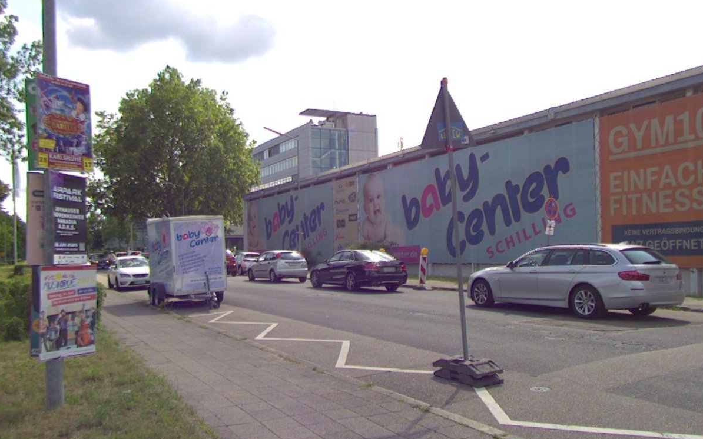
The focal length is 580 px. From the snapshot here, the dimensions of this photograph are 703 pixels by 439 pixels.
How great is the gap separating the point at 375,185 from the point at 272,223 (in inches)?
704

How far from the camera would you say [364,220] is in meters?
40.8

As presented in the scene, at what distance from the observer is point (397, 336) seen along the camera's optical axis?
9.82m

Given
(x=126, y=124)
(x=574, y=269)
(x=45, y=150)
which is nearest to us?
(x=45, y=150)

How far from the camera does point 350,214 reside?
42.5 m

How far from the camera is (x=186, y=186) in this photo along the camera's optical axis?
63457mm

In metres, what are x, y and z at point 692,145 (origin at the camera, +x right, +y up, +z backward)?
(12.09, 2.50, -21.98)

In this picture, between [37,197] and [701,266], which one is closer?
[37,197]

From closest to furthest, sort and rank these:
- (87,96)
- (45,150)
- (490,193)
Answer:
(45,150) < (87,96) < (490,193)

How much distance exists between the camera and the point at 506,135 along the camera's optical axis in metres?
29.9

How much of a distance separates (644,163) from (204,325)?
1900 cm

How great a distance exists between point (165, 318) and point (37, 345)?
8273 mm

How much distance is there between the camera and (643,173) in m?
23.5

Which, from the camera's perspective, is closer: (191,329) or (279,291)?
(191,329)

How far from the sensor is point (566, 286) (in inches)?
484

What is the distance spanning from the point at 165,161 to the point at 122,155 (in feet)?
14.8

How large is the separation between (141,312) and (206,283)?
85.3 inches

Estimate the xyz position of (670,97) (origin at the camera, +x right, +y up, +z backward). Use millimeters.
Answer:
(11640, 4257, -22645)

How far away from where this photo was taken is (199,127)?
199 feet

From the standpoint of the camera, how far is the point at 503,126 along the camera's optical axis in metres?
29.5

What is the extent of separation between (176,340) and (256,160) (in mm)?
62121

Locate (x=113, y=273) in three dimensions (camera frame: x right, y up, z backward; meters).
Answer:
(-10.43, -2.26, -24.84)
